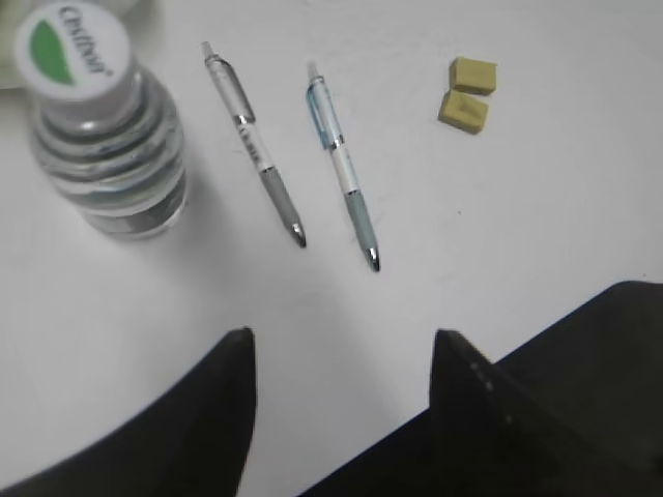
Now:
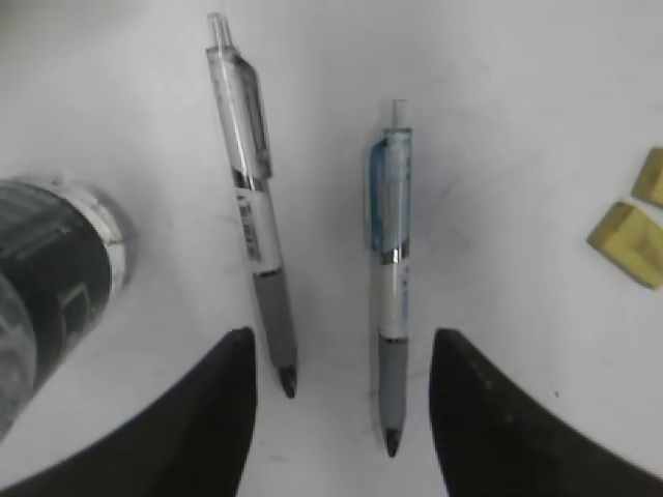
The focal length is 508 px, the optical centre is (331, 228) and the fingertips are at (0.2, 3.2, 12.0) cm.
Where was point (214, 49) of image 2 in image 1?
[208, 58]
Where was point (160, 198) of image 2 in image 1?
[195, 145]
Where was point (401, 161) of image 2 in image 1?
[322, 91]
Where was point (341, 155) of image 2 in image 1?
[291, 104]
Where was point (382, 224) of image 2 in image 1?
[325, 130]
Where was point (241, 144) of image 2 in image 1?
[234, 99]
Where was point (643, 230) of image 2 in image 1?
[461, 99]
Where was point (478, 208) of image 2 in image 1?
[372, 113]
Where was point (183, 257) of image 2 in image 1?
[216, 178]
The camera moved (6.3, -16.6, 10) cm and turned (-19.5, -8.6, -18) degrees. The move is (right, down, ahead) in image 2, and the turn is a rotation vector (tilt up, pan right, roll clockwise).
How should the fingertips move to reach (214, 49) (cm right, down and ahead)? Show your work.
Match in image 1: (208, 58)
Lens distortion: small
Without the rotation = (208, 58) rotated by (19.5, 8.6, 18) degrees = (368, -186)
Parallax in y = -186 − 49 = -235 px
Pixels from centre = -186 − 228 = -414 px
Depth = (focal length × move down − pixels from centre × move ahead) / parallax = (508 × (-16.6) − (-414) × 10) / (-235) = (-8432.8 − (-4140)) / (-235) = -4292.8 / (-235) = 18.3 cm
Right of the camera = (x − centre x) × depth / focal length = (214 − 331) × 18.3 / 508 = -4.2 cm
Down from the camera = (y − centre y) × depth / focal length = (49 − 228) × 18.3 / 508 = -6.4 cm
Offset = (right, down, depth) − fingertips = (-4.2, -6.4, 18.3) − (0.2, 3.2, 12.0) = (-4.4, -9.6, 6.3) cm
Is that point where the fingertips would close? no
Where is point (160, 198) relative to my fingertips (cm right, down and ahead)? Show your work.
Match in image 1: (195, 145)
Lens distortion: small
Without the rotation = (195, 145) rotated by (19.5, 8.6, 18) degrees = (325, -76)
Parallax in y = -76 − 198 = -274 px
Pixels from centre = -76 − 228 = -304 px
Depth = (focal length × move down − pixels from centre × move ahead) / parallax = (508 × (-16.6) − (-304) × 10) / (-274) = (-8432.8 − (-3040)) / (-274) = -5392.8 / (-274) = 19.7 cm
Right of the camera = (x − centre x) × depth / focal length = (160 − 331) × 19.7 / 508 = -6.6 cm
Down from the camera = (y − centre y) × depth / focal length = (198 − 228) × 19.7 / 508 = -1.2 cm
Offset = (right, down, depth) − fingertips = (-6.6, -1.2, 19.7) − (0.2, 3.2, 12.0) = (-6.8, -4.4, 7.7) cm
Is that point where the fingertips would close? no
